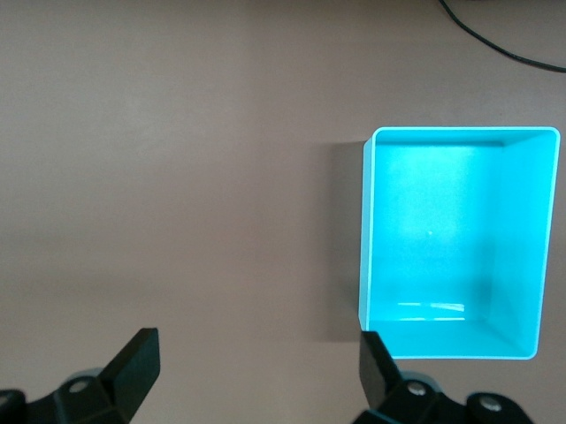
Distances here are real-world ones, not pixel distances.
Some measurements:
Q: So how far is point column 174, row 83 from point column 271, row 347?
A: They're about 46.6 cm apart.
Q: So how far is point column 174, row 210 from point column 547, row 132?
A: They're about 54.3 cm apart.
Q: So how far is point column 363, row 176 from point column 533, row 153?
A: They're about 23.3 cm apart.
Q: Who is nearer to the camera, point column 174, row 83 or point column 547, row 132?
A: Point column 547, row 132 is closer.
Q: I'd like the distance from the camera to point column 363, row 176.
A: Roughly 53.9 cm.
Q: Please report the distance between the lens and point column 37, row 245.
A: Around 57.6 cm.
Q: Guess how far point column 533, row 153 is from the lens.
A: Close to 47.1 cm.
